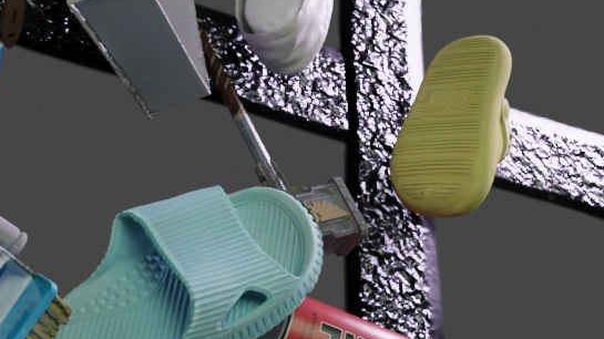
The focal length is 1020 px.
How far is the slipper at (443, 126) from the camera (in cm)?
90.0
